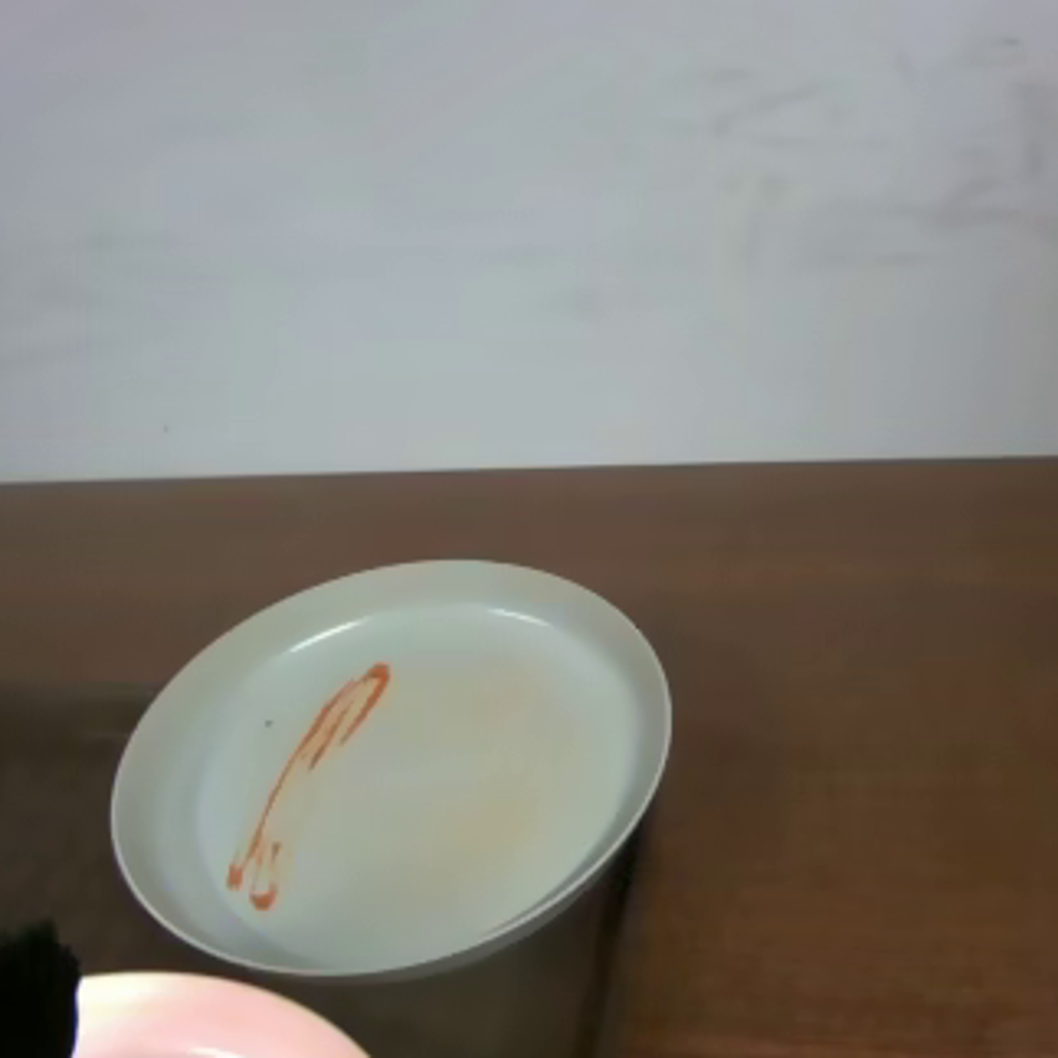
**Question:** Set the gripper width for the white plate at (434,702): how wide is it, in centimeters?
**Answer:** 19.2 centimeters

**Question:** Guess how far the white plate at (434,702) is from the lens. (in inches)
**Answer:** 16.1 inches

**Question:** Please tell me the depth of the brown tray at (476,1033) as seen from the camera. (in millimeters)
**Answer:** 289 millimeters

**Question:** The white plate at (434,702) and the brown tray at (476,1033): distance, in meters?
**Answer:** 0.145 meters

